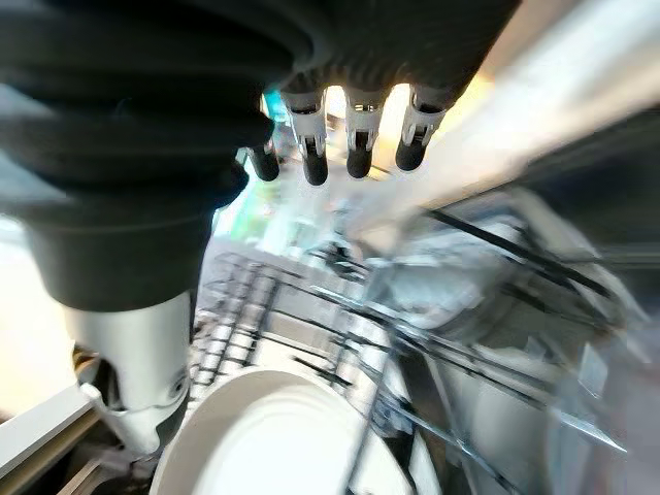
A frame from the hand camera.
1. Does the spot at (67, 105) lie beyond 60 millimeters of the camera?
no
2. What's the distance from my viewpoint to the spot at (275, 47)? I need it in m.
Maybe 0.044 meters.
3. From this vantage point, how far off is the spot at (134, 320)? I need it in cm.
6.5 centimeters or so.
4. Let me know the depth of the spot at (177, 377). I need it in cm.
9.2 centimeters, roughly.
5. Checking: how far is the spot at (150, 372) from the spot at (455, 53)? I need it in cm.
I get 9.5 centimeters.
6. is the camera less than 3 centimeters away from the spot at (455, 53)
no
